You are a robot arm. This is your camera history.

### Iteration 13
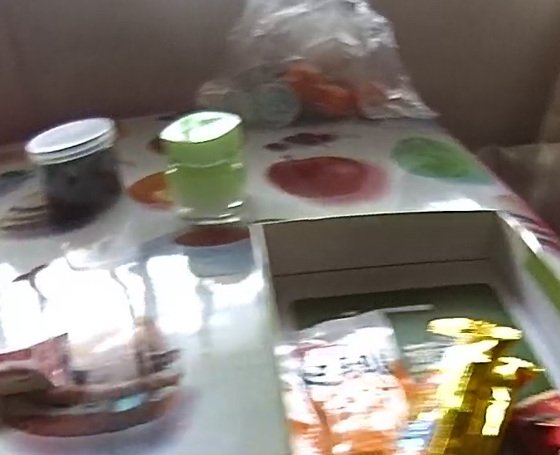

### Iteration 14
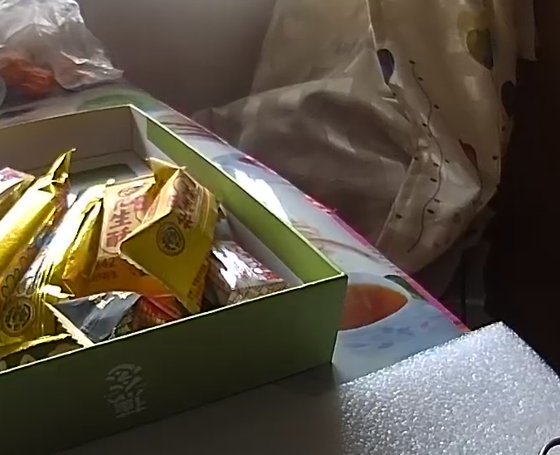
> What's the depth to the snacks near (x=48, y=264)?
17.4 centimeters
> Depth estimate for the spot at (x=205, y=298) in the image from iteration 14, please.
18.1 centimeters
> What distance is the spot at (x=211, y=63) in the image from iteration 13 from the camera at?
61.3 centimeters
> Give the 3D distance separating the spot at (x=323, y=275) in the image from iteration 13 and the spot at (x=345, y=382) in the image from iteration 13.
9.2 centimeters
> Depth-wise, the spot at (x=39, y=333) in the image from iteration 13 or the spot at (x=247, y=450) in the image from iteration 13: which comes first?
The spot at (x=247, y=450) in the image from iteration 13
